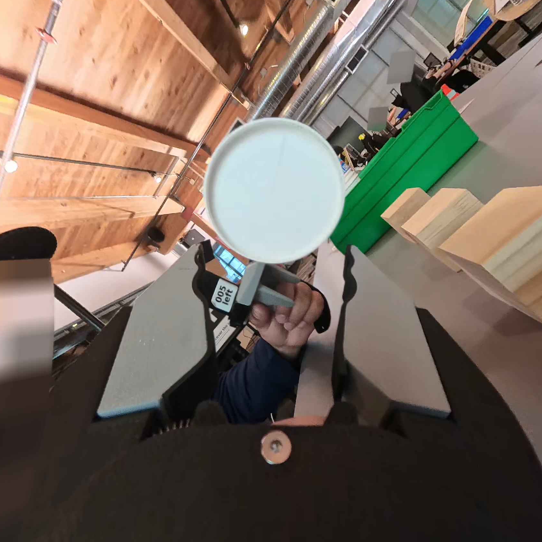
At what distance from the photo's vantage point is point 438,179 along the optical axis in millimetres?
443

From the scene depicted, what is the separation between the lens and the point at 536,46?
52.8 centimetres

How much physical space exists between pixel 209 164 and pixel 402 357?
14.4 cm

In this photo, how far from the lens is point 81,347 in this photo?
416.2cm

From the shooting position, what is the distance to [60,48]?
2.246 metres

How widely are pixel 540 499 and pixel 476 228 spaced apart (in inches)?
5.78

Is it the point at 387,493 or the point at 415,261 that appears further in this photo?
the point at 415,261

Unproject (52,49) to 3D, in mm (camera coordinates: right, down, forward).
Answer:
(-1834, -1870, 2204)

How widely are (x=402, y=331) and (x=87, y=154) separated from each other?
414.4cm

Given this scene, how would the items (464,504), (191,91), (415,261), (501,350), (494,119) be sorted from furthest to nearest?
(191,91) > (494,119) > (415,261) > (501,350) > (464,504)

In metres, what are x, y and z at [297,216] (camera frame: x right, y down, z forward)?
(0.017, -0.035, 0.163)

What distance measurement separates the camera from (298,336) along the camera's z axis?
33.7 cm

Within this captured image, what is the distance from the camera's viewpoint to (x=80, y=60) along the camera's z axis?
7.988 feet

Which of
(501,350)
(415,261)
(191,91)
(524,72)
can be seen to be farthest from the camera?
(191,91)

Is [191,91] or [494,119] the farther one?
[191,91]

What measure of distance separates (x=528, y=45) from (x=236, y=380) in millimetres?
962

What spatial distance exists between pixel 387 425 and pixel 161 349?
0.063m

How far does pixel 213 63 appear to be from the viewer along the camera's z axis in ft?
10.830

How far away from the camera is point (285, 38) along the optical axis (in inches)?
174.68

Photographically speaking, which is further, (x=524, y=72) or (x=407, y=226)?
(x=524, y=72)

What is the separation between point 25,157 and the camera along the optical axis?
257.1 centimetres

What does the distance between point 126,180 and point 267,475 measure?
4.886m

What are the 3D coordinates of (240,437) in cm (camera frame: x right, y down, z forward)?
(-0.6, 3.3, 5.2)
